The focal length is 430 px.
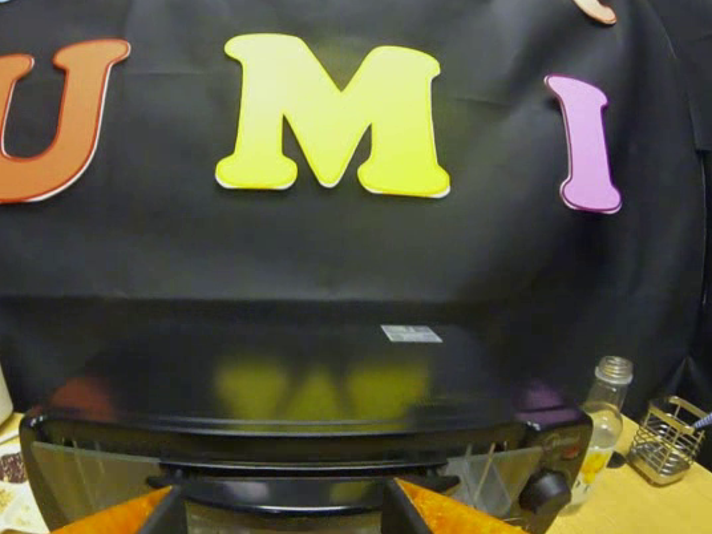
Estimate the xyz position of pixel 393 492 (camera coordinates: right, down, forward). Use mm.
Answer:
(16, 87, 127)

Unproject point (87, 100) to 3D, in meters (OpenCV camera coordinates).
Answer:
(-0.357, -0.278, 0.462)

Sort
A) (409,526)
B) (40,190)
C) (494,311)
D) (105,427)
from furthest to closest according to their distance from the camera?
(494,311) → (40,190) → (105,427) → (409,526)

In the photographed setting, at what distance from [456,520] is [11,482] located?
42.2 centimetres

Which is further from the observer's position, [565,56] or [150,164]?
[565,56]

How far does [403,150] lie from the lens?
1.919ft

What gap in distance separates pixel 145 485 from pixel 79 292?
42.6 centimetres

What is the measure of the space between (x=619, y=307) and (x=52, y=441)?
2.762ft

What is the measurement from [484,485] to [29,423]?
0.24 meters

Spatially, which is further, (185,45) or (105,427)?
(185,45)

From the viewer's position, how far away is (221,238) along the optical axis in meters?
0.52

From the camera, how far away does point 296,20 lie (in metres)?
0.54

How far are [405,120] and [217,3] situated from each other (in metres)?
0.36

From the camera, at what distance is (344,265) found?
22.24 inches

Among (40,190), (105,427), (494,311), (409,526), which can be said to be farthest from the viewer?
(494,311)

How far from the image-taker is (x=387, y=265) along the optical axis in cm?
57.9

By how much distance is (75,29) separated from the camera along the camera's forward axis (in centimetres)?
44.6

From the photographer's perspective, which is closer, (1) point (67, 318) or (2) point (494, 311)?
(1) point (67, 318)

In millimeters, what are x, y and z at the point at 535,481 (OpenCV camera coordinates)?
(108, 132, 196)

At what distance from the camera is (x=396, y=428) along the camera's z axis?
7.29 inches

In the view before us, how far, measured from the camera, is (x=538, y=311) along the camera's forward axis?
0.64 metres

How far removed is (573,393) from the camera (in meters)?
0.68

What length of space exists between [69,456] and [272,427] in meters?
0.10
